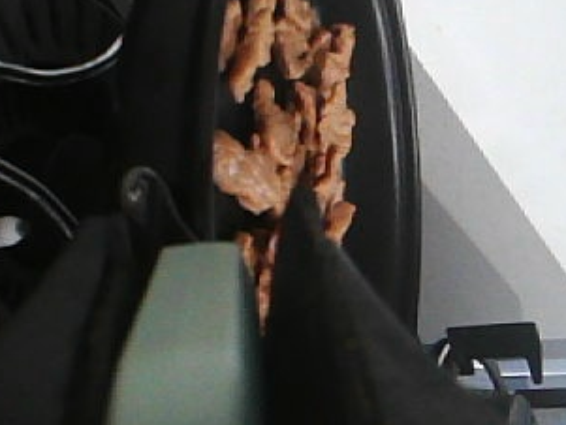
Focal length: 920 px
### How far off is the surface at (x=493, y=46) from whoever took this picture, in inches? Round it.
25 inches

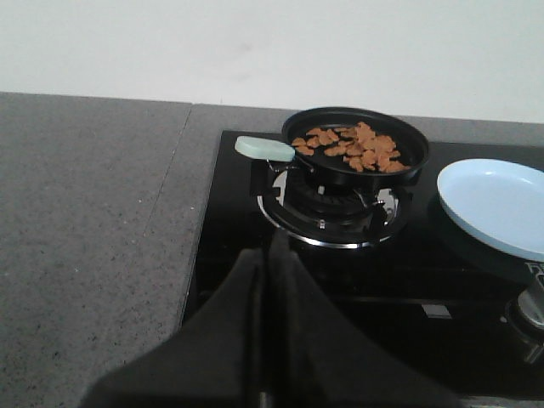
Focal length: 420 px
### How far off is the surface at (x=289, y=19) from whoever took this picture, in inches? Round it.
26 inches

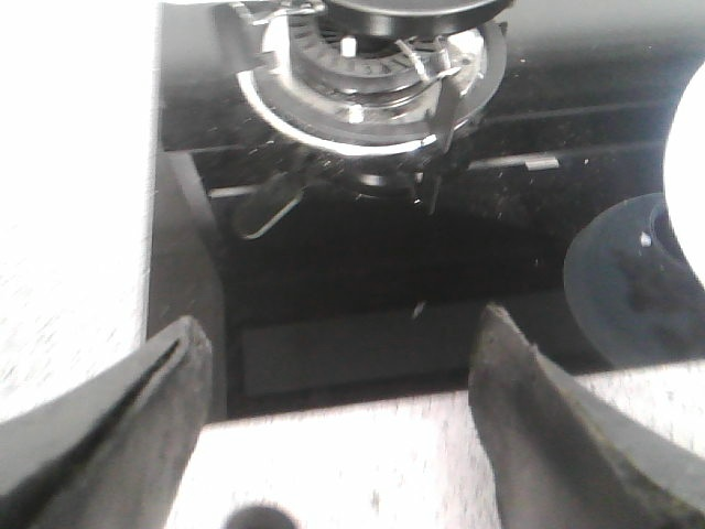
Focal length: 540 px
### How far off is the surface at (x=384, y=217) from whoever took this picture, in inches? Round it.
13 inches

